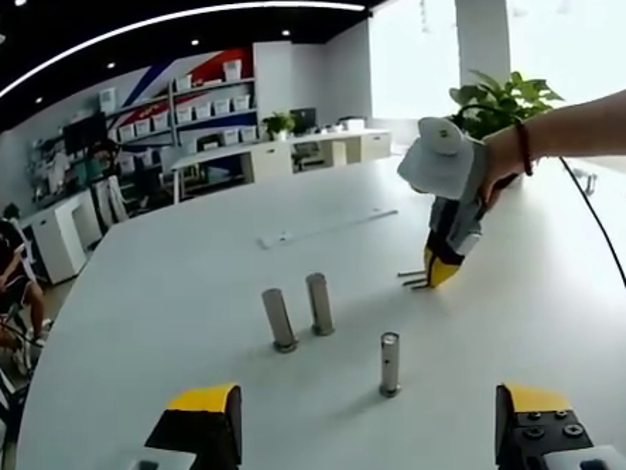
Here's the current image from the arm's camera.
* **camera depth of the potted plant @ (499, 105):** 67.7 centimetres
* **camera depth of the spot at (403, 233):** 51.0 centimetres
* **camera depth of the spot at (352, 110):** 489.3 centimetres
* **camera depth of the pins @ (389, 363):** 20.1 centimetres
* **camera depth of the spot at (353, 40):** 436.8 centimetres
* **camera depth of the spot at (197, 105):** 456.0 centimetres
